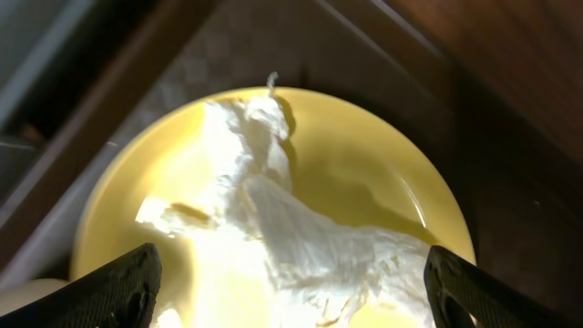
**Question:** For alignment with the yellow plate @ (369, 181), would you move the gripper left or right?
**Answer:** right

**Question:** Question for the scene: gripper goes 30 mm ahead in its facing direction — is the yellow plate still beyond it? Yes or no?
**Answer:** yes

